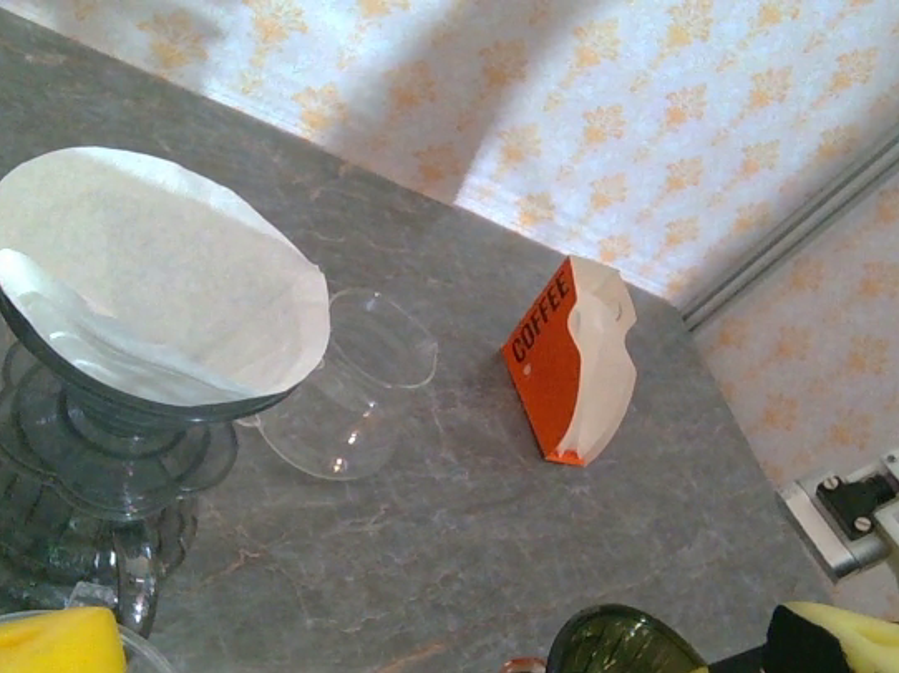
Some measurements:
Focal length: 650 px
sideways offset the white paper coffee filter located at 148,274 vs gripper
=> 10.9cm left
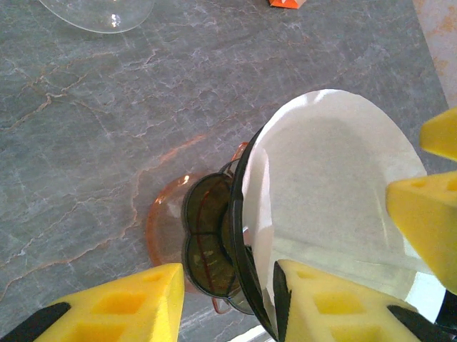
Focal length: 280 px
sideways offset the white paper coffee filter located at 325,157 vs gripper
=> 4.9cm right
